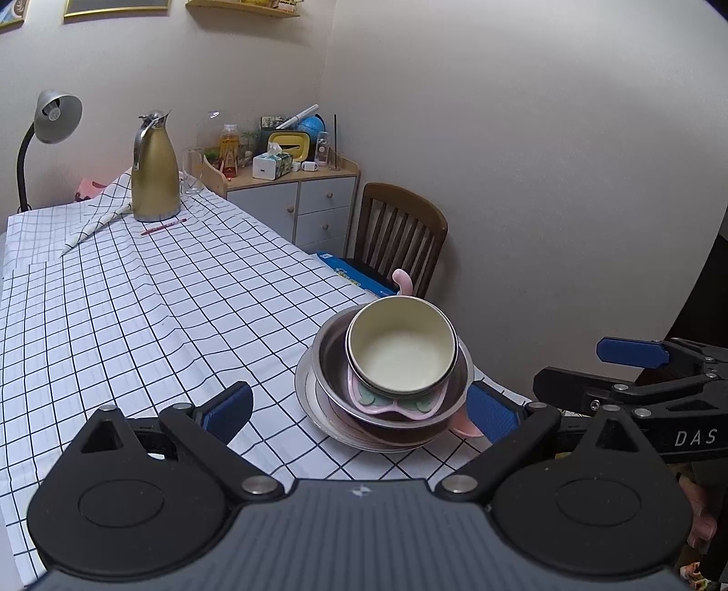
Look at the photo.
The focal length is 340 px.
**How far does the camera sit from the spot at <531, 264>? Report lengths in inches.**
38.1 inches

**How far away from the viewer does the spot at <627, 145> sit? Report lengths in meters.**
0.637 meters

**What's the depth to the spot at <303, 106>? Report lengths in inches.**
51.9 inches

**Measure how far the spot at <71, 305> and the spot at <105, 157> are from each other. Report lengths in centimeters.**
73.1 centimeters

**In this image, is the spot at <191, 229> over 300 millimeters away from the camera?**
yes

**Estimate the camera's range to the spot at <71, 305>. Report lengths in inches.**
17.5 inches

